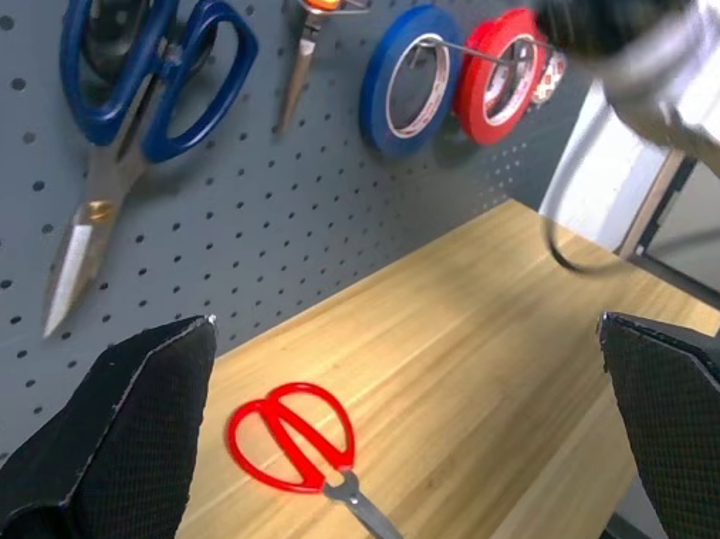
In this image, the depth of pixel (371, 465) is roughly 37.5 cm.
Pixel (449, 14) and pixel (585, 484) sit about 35.4 cm from each other.
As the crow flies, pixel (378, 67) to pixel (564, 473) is 31.5 cm.
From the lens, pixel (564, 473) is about 40.0 cm away.
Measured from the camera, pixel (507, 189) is 70.8 cm away.
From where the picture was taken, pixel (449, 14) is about 41.0 cm away.
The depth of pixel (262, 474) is 35.1 cm.
